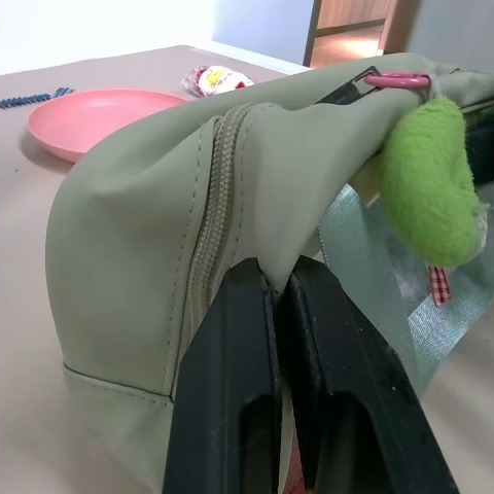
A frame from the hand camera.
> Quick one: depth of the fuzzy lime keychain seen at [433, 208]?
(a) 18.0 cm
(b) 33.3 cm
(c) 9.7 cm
c
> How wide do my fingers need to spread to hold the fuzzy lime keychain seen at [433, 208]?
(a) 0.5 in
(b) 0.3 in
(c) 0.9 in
c
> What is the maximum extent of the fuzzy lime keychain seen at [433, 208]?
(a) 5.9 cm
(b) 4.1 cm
b
